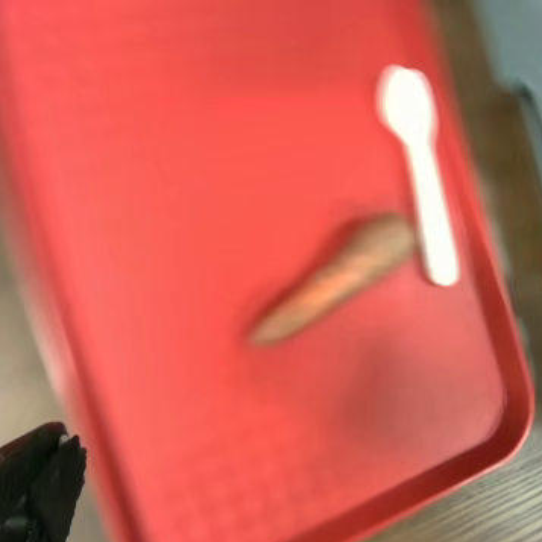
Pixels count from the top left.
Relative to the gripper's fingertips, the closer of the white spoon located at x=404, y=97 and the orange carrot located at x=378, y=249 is the orange carrot.
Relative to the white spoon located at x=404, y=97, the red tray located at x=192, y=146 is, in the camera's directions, 14.1 centimeters left, 4.5 centimeters down and 3.9 centimeters back.
